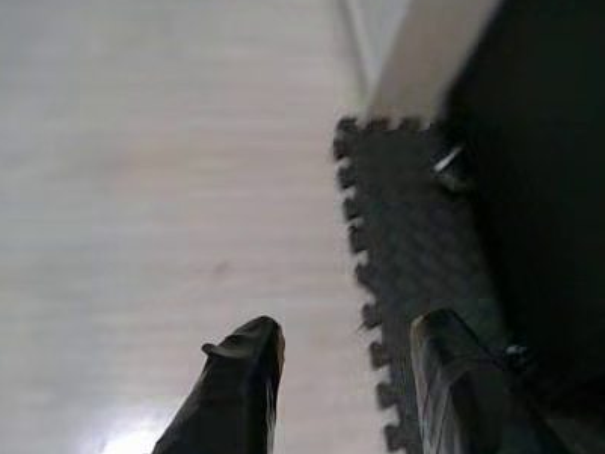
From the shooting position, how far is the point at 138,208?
83.7 cm

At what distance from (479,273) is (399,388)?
20.0 cm

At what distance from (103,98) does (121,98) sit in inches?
1.02

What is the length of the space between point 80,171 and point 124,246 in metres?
0.131

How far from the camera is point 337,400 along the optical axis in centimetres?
74.8

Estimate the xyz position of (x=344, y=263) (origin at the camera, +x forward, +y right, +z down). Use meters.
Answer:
(0.833, 0.057, 0.050)

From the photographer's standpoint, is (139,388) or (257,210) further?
(257,210)

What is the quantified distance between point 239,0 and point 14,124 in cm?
39.7

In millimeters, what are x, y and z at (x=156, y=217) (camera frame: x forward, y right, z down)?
(834, -199, -12)

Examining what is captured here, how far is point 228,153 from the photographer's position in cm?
88.1

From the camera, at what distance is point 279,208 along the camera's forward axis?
856 millimetres

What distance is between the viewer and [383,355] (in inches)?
30.55

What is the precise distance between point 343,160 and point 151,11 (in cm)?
38.3

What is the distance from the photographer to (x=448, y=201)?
87.7 centimetres

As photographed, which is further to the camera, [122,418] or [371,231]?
[371,231]

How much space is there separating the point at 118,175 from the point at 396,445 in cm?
51.4

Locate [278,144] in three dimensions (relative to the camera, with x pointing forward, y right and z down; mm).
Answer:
(897, -35, -119)

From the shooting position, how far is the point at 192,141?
0.882 meters

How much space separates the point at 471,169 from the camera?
0.850m

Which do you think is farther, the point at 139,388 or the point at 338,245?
the point at 338,245

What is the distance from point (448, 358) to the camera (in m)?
0.087
